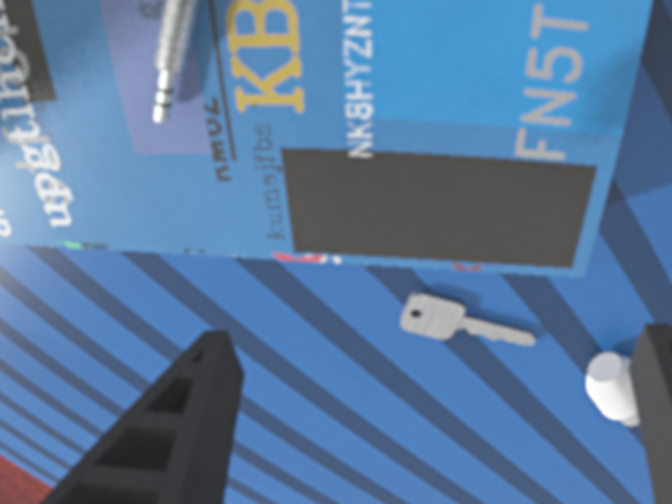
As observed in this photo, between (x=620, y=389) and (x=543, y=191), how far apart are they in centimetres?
9.5

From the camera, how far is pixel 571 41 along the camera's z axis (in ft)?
0.345

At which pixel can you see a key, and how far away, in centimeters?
(452, 316), 19.3 centimeters

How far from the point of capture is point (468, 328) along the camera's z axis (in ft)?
0.645

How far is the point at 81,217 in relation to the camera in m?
0.157

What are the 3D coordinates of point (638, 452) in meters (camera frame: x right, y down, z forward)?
(0.134, 0.091, 0.238)

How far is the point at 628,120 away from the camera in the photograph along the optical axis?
14.0 centimetres

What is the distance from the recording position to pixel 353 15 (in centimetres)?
11.0

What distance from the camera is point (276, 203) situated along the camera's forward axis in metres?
0.144

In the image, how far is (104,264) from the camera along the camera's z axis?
0.208m

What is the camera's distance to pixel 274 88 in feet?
0.406

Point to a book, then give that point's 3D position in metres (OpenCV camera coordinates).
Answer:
(328, 23), at (-0.002, -0.044, 0.112)

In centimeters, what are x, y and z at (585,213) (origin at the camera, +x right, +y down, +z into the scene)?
(5.7, -0.9, 13.1)
